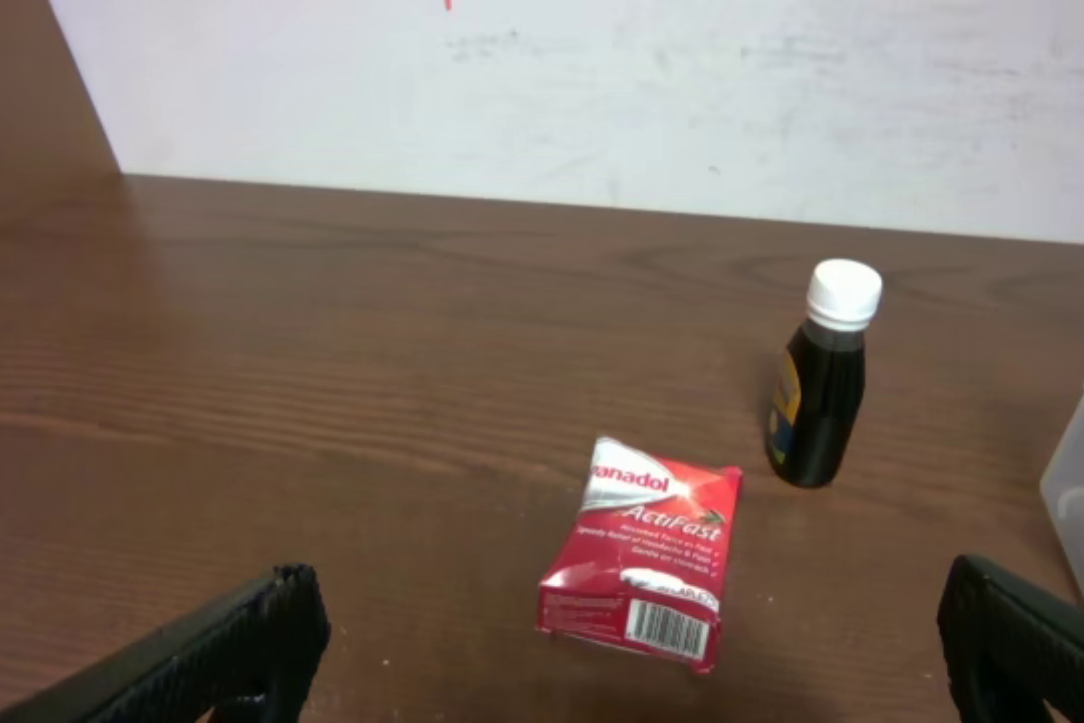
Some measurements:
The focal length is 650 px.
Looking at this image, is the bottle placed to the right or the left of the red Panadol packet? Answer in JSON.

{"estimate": "right"}

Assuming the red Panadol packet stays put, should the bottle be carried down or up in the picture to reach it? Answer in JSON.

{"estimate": "down"}

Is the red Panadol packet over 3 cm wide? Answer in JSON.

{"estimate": true}

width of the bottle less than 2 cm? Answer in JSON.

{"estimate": false}

